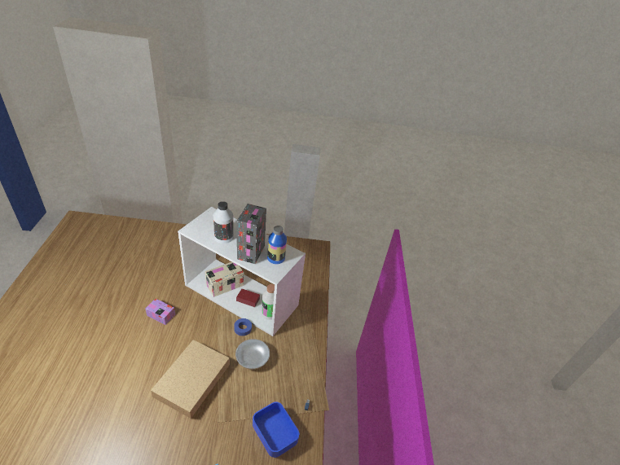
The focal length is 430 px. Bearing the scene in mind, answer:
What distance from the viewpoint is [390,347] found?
1661mm

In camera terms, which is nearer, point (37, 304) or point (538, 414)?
point (37, 304)

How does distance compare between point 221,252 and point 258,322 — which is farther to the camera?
point 258,322

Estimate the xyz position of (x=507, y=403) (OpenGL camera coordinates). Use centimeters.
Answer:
(106.7, -92.7, -230.9)

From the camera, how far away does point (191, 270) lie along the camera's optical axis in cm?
159.8

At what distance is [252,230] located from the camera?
50.18 inches

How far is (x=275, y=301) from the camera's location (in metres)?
1.367

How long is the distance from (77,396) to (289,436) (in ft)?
2.085

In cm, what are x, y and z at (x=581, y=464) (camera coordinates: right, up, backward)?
(134.0, -114.8, -210.2)

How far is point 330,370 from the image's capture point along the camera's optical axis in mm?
2345

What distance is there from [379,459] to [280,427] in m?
0.590

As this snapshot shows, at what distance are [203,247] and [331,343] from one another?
1173 mm

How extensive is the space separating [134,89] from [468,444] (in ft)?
8.195

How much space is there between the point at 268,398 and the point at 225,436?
0.165 meters

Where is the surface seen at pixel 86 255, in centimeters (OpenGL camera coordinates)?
(-87.3, -9.0, -168.3)

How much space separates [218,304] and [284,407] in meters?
0.456

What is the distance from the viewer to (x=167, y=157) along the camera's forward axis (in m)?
2.602

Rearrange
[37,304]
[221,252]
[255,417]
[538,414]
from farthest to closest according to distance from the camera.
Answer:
1. [538,414]
2. [37,304]
3. [221,252]
4. [255,417]

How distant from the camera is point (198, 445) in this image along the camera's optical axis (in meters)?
1.199

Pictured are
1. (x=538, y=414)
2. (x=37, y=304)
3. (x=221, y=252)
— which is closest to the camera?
(x=221, y=252)

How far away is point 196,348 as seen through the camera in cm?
137.8

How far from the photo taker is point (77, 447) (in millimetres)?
1162
